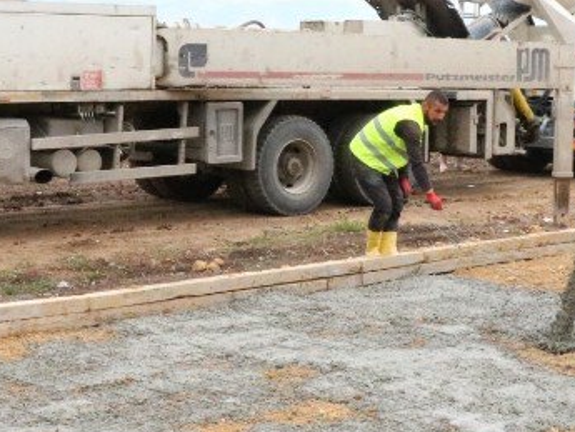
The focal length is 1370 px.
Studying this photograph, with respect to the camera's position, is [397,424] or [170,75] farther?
[170,75]

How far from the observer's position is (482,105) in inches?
563

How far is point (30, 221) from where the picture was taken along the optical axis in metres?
12.9

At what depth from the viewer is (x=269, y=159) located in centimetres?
1274

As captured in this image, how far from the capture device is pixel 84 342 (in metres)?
7.17

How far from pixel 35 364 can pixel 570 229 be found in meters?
5.96

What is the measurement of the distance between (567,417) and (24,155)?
240 inches

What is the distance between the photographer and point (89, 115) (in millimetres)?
11399

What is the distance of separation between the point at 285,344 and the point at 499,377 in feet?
3.85

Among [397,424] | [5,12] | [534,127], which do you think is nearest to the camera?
[397,424]

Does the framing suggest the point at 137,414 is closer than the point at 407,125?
Yes

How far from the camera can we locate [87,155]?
37.5 ft

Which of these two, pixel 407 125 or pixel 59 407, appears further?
pixel 407 125

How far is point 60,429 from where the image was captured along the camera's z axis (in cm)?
566

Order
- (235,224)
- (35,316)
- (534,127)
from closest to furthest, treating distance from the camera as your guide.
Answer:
(35,316)
(235,224)
(534,127)

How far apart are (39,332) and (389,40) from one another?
21.9 feet

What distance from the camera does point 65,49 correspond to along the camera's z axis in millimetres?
10913

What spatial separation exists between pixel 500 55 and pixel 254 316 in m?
7.11

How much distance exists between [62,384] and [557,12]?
32.2 feet

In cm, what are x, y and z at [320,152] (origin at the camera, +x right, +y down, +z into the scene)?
(32, -61, 1315)

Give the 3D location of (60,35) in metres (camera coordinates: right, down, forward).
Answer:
(-1.80, -1.43, 10.88)

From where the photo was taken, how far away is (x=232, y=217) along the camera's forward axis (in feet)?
43.0

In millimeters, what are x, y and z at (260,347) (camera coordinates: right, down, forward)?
(-137, 676, 7115)
